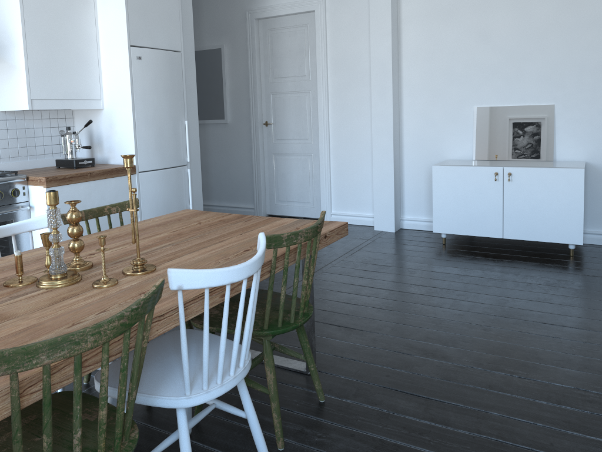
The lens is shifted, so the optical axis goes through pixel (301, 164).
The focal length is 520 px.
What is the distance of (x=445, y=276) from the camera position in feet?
12.6

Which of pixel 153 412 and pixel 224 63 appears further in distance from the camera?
pixel 224 63

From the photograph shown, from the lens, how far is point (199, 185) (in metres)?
4.88

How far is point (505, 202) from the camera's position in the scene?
14.4ft

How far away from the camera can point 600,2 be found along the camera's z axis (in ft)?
14.3

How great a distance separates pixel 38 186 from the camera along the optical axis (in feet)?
11.4

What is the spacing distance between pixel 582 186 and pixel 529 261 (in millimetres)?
720

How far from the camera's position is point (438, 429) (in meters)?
2.02

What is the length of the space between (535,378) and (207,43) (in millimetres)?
5281

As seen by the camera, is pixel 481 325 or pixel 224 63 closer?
pixel 481 325

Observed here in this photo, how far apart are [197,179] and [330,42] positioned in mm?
2102

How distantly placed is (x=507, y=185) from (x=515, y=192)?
87 millimetres

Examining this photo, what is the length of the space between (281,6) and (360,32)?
3.31 feet

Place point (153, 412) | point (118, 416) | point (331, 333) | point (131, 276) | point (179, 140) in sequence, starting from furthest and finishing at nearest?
point (179, 140)
point (331, 333)
point (153, 412)
point (131, 276)
point (118, 416)

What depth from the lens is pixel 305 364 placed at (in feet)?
8.37

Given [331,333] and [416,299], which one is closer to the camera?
[331,333]

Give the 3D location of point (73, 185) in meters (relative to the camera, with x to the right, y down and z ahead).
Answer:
(-1.59, 0.15, 3.62)

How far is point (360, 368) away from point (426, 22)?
3646mm

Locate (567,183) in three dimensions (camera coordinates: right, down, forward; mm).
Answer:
(2126, 152, 4127)

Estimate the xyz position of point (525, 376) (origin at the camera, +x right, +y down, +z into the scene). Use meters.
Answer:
(1.03, 0.98, 2.38)

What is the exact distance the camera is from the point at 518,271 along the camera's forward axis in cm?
391

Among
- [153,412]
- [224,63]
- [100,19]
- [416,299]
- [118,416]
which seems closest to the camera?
[118,416]

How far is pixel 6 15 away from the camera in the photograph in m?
3.67
